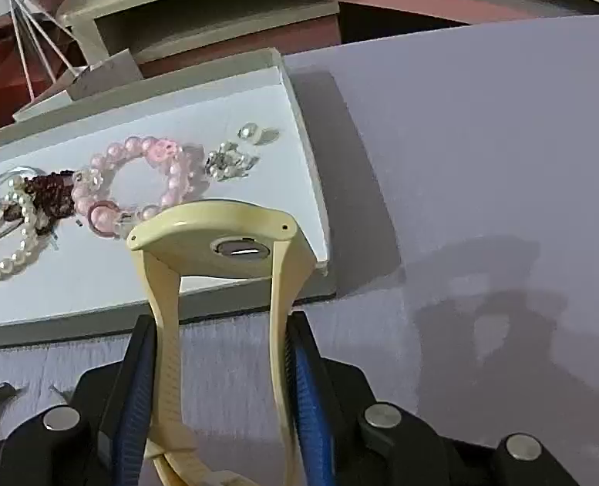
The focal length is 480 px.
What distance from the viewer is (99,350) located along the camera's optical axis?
211 millimetres

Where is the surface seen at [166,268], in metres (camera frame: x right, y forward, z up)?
(-0.035, 0.123, -0.007)

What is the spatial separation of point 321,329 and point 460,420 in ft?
0.236

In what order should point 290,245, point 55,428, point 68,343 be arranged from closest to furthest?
1. point 55,428
2. point 290,245
3. point 68,343

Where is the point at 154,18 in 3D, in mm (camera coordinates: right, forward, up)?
(-215, 650, 346)

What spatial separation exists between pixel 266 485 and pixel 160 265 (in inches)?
3.94

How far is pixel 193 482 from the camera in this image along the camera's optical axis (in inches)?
3.87

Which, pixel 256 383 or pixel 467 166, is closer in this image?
pixel 256 383

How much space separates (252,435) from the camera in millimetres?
178

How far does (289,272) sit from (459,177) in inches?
6.38

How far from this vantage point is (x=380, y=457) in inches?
2.92

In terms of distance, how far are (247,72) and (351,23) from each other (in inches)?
16.53

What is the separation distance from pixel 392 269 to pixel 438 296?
1.01 inches

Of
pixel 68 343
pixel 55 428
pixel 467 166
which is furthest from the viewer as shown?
pixel 467 166

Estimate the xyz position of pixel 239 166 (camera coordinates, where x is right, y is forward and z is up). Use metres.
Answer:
(-0.035, 0.275, 0.045)

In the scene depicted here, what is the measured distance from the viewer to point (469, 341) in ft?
0.622

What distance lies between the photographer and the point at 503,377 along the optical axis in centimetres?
17.7

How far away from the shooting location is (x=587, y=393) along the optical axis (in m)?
0.164

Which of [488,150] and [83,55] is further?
[83,55]

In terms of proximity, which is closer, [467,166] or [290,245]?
[290,245]

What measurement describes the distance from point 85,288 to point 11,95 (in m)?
0.544

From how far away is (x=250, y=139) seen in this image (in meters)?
0.284

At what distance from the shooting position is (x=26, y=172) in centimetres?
31.3
